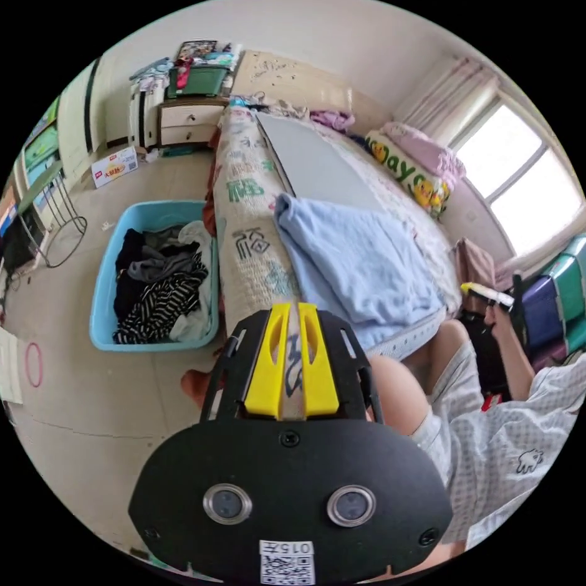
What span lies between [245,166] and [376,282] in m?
0.522

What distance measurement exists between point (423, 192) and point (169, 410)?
6.894 feet

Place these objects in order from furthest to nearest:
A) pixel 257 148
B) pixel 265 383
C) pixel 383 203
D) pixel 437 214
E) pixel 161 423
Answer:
pixel 437 214 > pixel 383 203 > pixel 257 148 > pixel 161 423 > pixel 265 383

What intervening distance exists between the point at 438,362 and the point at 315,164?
0.878 meters

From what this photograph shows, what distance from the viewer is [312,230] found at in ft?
1.188

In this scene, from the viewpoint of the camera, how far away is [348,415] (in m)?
0.054

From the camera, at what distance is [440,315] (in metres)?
0.521

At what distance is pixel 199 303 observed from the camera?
520 mm

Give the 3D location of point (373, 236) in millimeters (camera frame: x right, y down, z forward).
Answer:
(209, -149, 418)

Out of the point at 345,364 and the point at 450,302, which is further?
the point at 450,302

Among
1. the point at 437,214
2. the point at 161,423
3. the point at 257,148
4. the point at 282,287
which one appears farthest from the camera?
the point at 437,214

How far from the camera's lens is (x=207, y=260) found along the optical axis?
0.580 m

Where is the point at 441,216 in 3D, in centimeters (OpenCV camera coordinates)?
(157.8, -83.7, 136.3)

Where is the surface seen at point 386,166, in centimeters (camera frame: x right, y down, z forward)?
(87.2, -120.5, 125.8)

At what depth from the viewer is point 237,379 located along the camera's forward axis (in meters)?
0.068

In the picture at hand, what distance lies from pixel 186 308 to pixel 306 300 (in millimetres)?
421

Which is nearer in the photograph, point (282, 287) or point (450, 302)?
point (282, 287)

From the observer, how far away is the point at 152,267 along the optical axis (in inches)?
19.13

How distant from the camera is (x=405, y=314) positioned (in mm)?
385

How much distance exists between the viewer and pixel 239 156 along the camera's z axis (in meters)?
0.501

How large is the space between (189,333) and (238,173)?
20.41 inches

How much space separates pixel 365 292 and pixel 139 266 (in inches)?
26.08
